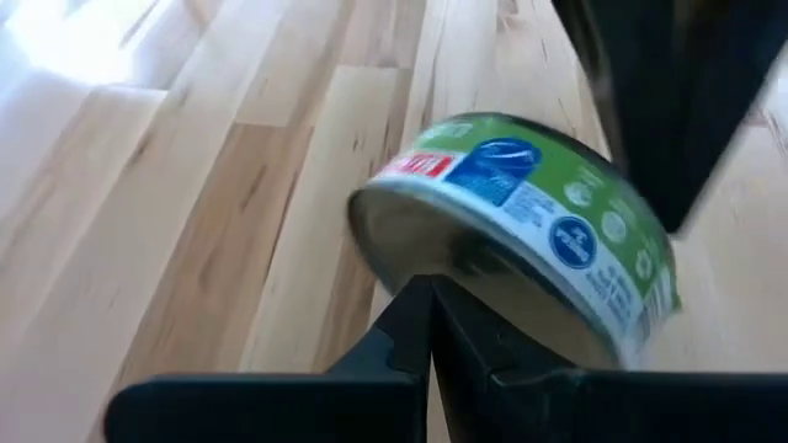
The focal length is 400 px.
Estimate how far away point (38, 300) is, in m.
0.16
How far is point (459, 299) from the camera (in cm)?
8.8
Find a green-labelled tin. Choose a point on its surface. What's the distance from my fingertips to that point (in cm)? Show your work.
Where the fingertips would meet: pixel (433, 295), depth ≈ 11.0 cm
Green-labelled tin: pixel (499, 208), depth ≈ 7.6 cm
Forward = object depth − fingertip depth = 7.6 − 11.0 = -3.4 cm
Right of the fingertips ≈ 0.9 cm
Down from the fingertips ≈ -2.2 cm
Distance = √(forward² + right² + down²) = √((-3.4)² + 0.9² + (-2.2)²) = 4.1 cm
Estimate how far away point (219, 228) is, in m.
0.17
